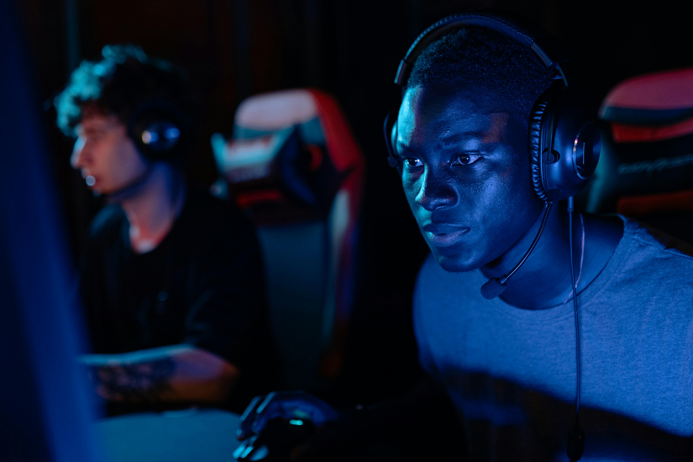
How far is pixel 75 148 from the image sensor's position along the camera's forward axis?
1.61m

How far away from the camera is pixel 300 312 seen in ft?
5.55

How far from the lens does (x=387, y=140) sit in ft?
2.78

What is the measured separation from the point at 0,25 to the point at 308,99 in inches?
39.9

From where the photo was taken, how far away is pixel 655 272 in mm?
757

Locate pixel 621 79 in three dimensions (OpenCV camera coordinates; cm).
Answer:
(92, -51, 223)

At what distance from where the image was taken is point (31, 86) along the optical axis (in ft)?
8.12

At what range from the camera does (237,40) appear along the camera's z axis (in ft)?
10.2

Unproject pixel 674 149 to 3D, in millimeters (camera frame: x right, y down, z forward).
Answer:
(510, -127, 1030)

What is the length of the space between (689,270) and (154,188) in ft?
4.14

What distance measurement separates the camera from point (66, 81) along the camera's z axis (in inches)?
104

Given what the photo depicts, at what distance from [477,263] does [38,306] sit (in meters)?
0.89

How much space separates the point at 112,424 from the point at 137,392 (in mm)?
202

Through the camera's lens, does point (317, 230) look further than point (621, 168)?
Yes

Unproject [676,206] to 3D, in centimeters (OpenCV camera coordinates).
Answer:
(51, -4, 103)

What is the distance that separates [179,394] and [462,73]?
83 cm

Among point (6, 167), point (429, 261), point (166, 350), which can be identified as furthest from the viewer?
point (6, 167)

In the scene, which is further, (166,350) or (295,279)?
(295,279)

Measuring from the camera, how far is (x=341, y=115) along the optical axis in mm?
1647

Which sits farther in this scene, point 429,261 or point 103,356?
point 103,356

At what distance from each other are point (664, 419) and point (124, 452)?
0.67 metres

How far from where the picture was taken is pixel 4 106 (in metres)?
1.72

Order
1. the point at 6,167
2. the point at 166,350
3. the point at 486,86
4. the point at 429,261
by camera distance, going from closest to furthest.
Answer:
the point at 486,86 → the point at 429,261 → the point at 166,350 → the point at 6,167
